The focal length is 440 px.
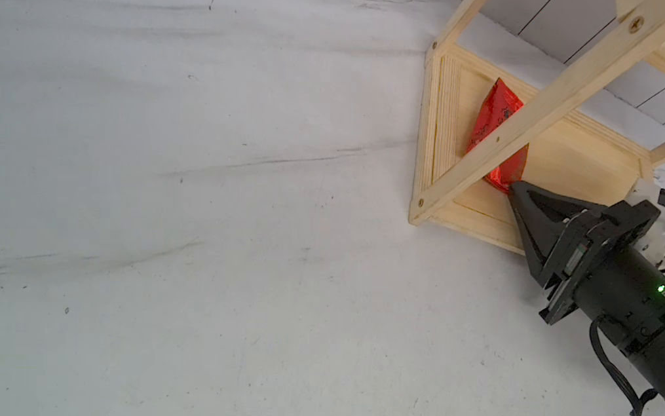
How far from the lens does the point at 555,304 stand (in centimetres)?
29.2

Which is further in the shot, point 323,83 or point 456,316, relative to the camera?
point 323,83

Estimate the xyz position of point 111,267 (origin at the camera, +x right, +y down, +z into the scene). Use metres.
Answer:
(-0.129, 0.035, 0.274)

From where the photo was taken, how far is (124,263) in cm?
27.7

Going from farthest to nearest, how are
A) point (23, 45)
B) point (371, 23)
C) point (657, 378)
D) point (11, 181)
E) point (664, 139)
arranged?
1. point (664, 139)
2. point (371, 23)
3. point (23, 45)
4. point (11, 181)
5. point (657, 378)

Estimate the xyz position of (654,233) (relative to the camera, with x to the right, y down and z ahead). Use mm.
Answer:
(232, 17, 298)

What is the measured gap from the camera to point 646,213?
0.289m

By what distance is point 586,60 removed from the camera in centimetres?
21.0

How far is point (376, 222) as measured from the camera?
0.352 meters

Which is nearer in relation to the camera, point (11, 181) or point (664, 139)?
point (11, 181)

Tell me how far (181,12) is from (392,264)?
0.241 metres

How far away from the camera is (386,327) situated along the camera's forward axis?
324 mm

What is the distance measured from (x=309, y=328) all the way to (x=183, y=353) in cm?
8.1

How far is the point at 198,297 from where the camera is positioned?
0.284 m

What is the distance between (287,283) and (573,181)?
0.315m

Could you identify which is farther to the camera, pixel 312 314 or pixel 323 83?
pixel 323 83

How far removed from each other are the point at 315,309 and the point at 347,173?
0.354 feet

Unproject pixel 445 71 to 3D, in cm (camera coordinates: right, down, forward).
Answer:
(10.7, -11.7, 41.3)

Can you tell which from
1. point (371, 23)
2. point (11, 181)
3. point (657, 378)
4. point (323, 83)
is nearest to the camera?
point (657, 378)

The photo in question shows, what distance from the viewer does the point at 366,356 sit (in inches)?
12.20

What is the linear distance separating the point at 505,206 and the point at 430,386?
0.502ft

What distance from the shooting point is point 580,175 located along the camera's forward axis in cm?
44.3

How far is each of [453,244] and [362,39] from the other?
19.4 cm
